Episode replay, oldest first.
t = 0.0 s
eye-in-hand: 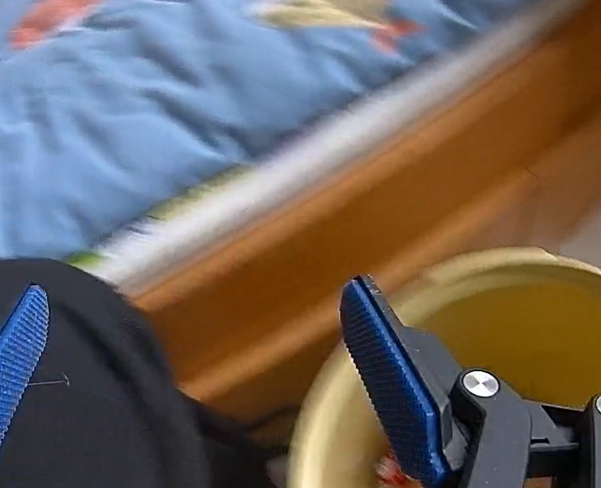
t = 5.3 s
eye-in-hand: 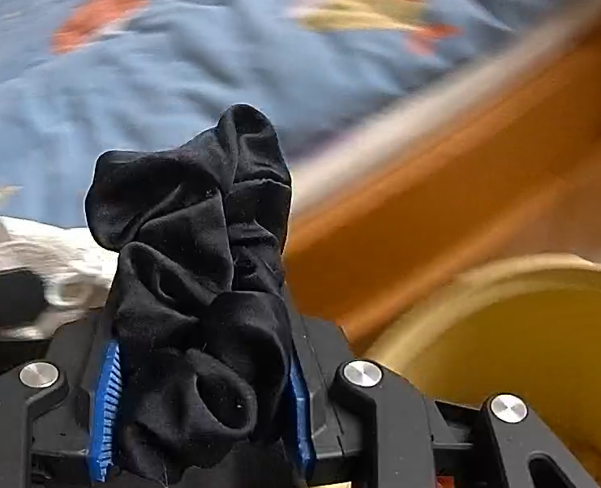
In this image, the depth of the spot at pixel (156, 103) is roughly 0.355 m.
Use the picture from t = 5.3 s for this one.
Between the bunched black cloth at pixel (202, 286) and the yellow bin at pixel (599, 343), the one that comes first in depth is the bunched black cloth.
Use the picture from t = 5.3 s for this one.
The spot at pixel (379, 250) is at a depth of 0.360 m.
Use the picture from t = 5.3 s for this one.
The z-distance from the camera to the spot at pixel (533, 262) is 0.334 m.
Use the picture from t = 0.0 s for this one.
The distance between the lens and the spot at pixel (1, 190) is 0.310 m.
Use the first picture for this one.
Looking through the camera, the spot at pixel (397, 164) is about 0.337 m away.
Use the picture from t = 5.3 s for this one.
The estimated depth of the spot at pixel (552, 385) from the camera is 0.421 m.
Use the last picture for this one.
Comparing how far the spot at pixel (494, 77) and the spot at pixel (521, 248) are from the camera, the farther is the spot at pixel (521, 248).
